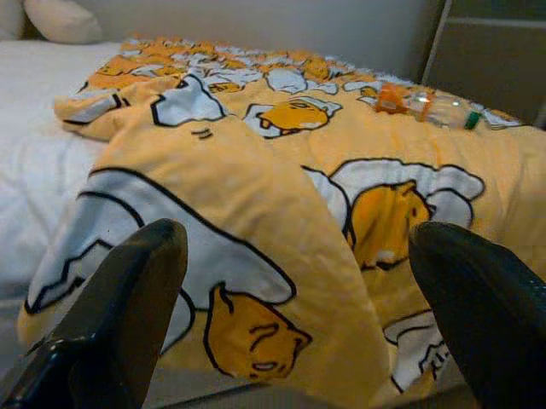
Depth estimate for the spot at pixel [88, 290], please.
0.065 m

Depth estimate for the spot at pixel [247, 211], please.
0.365 m

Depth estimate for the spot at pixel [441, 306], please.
0.088 m

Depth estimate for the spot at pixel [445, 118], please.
0.624 m

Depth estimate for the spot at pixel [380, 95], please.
0.661 m

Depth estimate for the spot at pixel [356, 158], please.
0.486 m

